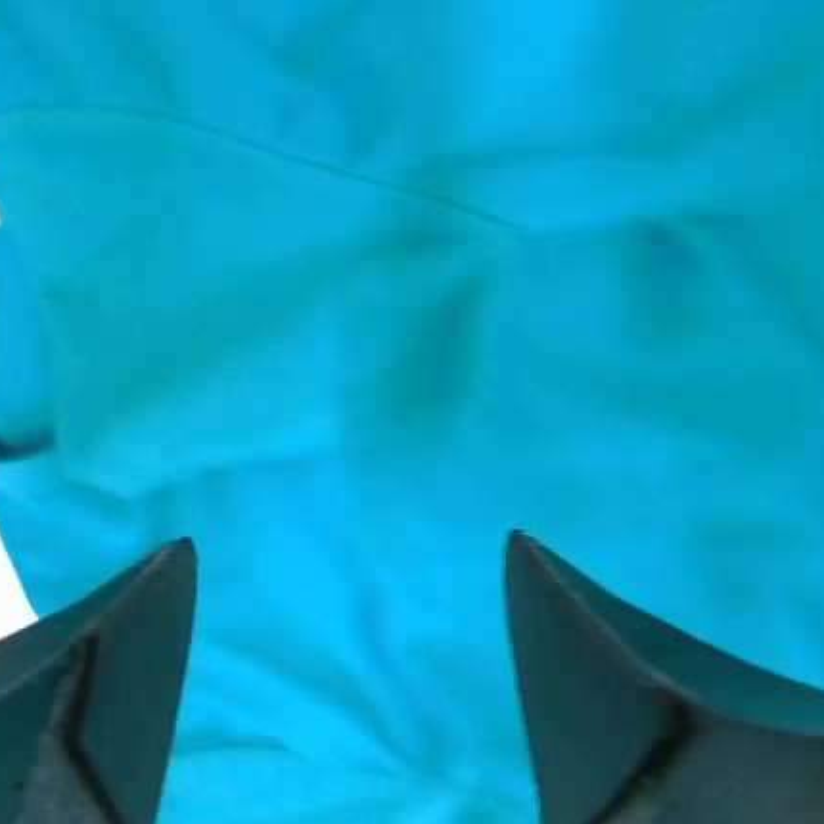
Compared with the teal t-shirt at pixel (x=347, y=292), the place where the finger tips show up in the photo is lower.
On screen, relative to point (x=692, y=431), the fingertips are lower.
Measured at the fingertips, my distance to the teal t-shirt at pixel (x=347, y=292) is 10.7 cm.
